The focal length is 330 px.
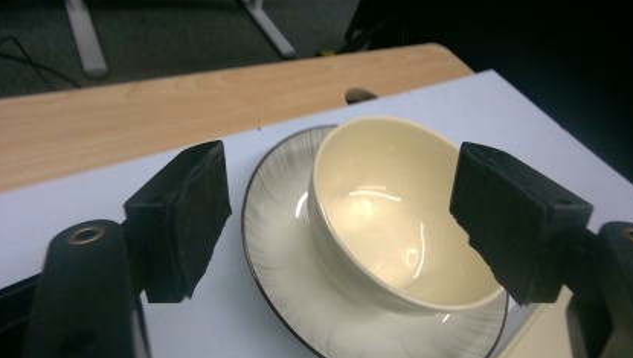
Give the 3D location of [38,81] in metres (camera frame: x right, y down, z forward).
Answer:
(-0.887, -0.312, 1.055)

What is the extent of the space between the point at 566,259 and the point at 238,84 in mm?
316

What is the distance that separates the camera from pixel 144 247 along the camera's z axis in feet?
0.235

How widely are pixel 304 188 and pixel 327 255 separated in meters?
0.084

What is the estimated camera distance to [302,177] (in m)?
0.245

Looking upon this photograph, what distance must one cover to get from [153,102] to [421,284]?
0.261m

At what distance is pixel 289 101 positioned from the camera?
0.342m

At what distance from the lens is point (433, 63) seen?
48.8cm

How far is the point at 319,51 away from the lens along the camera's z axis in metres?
1.607

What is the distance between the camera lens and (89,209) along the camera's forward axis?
0.198 m

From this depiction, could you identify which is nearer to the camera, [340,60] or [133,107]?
[133,107]

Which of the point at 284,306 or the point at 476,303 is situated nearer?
the point at 476,303

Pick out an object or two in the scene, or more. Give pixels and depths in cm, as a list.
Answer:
- bowl [400,217]: 24.7 cm

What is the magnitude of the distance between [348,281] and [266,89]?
241 millimetres

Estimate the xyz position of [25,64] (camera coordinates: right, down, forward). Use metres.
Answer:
(-0.948, -0.372, 1.077)

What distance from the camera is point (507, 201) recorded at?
8.4 cm

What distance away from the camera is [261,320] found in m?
0.189
